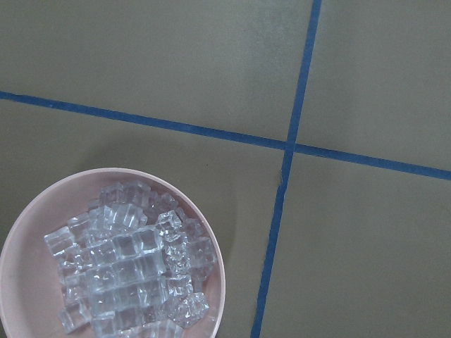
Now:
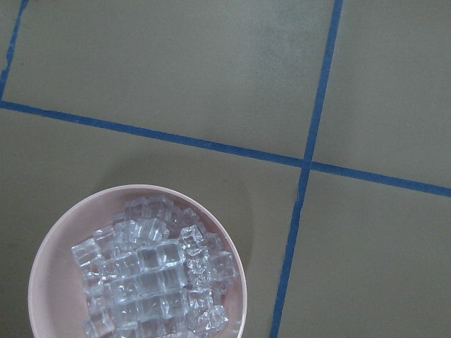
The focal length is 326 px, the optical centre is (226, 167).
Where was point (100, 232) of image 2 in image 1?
[75, 219]
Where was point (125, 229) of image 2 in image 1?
[100, 216]
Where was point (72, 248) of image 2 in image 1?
[45, 236]
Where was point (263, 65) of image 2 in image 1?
[244, 44]
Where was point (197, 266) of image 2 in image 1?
[176, 253]
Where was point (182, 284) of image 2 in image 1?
[160, 272]
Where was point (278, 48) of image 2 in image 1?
[260, 27]
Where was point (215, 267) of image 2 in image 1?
[194, 253]
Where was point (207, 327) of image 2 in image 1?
[187, 315]
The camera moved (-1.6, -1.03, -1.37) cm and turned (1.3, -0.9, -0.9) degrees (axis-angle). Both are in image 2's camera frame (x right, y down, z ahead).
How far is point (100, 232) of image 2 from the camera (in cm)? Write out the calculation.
Match in image 1: (75, 219)
Lens distortion: small
Corrected for the turn = (75, 219) rotated by (-1.3, 0.9, 0.9) degrees = (80, 224)
Parallax in x = 80 - 100 = -20 px
Pixels from centre = 80 - 226 = -146 px
Depth = (focal length × move right - pixels from centre × move ahead) / parallax = (326 × (-1.6) - (-146) × (-1.37)) / (-20) = (-521.6 - 200.02) / (-20) = -721.62 / (-20) = 36.1 cm
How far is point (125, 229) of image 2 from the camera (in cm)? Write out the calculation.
Match in image 1: (100, 216)
Lens distortion: small
Corrected for the turn = (100, 216) rotated by (-1.3, 0.9, 0.9) degrees = (105, 221)
Parallax in x = 105 - 125 = -20 px
Pixels from centre = 105 - 226 = -121 px
Depth = (focal length × move right - pixels from centre × move ahead) / parallax = (326 × (-1.6) - (-121) × (-1.37)) / (-20) = (-521.6 - 165.77) / (-20) = -687.37 / (-20) = 34.4 cm
